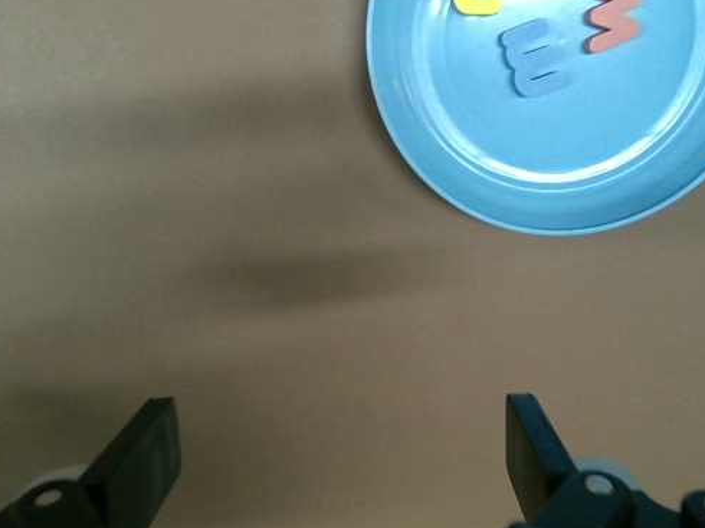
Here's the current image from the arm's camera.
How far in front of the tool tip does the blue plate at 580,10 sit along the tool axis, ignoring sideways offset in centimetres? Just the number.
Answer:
12.9
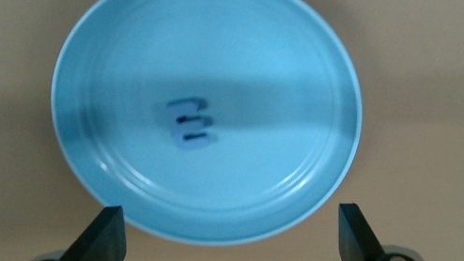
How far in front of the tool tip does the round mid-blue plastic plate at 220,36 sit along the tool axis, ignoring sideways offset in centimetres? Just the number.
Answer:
7.7
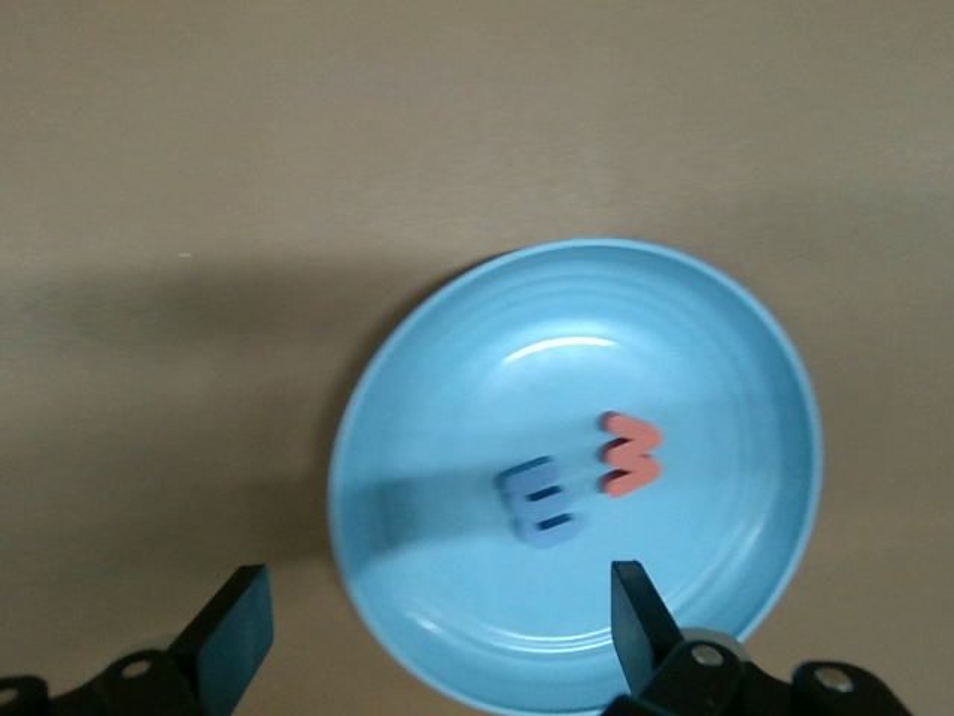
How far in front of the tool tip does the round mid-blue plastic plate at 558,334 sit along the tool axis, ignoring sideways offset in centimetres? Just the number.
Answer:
7.6
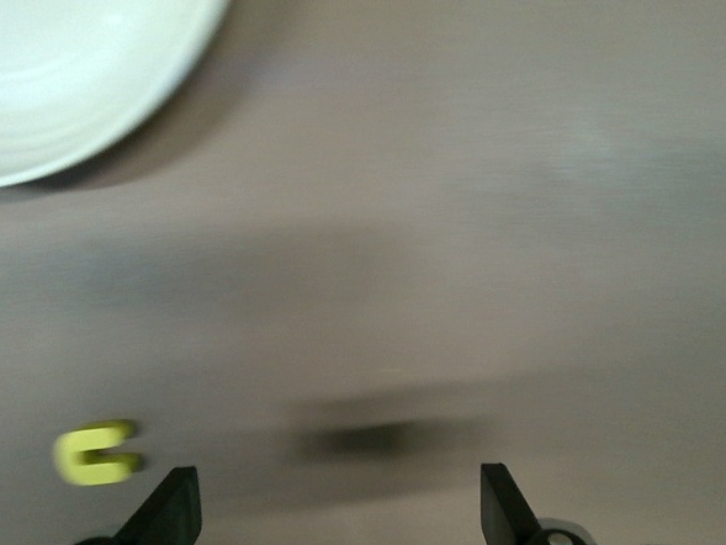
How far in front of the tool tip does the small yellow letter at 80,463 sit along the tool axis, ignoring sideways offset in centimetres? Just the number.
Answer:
2.5
